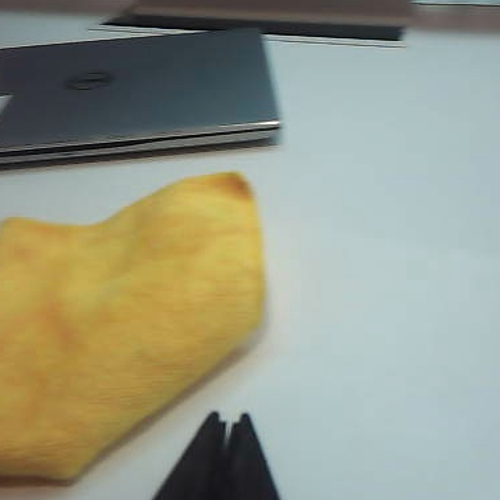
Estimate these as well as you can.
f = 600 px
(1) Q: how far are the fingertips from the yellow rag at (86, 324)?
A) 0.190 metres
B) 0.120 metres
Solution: A
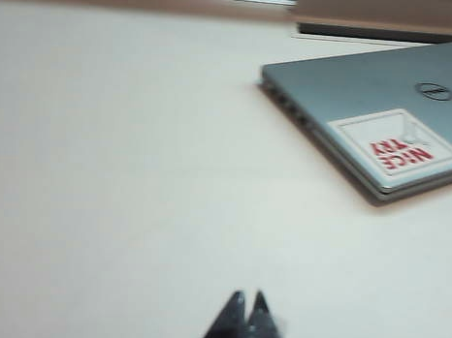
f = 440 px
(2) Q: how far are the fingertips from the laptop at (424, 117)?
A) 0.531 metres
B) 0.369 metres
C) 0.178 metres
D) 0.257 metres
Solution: B
